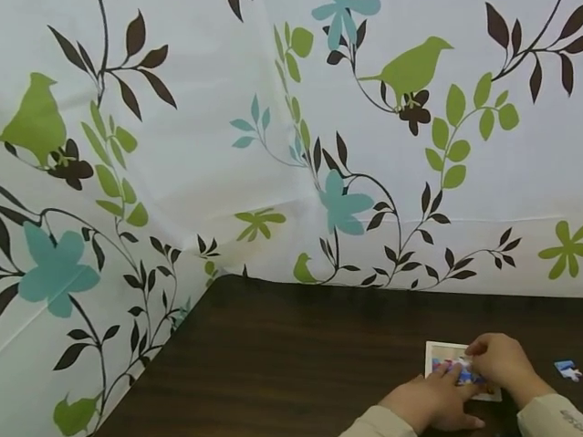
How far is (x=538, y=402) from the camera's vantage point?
0.423 m

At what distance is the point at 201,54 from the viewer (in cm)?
55.1

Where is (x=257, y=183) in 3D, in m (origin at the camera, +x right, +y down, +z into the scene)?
(-0.052, -0.062, 0.683)

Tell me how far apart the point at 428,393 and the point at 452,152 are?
1.125 feet

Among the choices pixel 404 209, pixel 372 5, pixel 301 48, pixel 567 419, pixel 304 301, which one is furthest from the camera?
pixel 304 301

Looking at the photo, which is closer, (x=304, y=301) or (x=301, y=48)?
(x=301, y=48)

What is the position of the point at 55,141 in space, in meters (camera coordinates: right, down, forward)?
(-0.218, -0.081, 0.440)

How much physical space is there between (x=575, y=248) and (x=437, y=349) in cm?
29.3

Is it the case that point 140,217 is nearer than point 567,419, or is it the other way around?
point 567,419

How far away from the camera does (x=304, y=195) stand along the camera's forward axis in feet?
2.413

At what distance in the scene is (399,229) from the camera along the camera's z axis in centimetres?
64.0

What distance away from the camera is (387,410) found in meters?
0.444

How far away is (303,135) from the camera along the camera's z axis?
60.3 centimetres

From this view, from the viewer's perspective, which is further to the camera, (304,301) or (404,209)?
(304,301)

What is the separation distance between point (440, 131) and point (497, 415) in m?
0.444

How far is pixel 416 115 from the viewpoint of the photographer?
1.736 feet

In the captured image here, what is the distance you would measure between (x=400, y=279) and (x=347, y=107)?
0.364 m

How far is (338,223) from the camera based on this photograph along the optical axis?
2.147ft

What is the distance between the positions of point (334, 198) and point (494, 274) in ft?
1.059

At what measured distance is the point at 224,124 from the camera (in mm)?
609

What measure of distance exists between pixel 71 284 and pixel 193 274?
311 millimetres

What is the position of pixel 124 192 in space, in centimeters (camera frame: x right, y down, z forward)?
(-19.2, -3.4, 53.5)

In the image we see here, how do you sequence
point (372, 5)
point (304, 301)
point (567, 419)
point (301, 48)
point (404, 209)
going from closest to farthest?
1. point (567, 419)
2. point (372, 5)
3. point (301, 48)
4. point (404, 209)
5. point (304, 301)
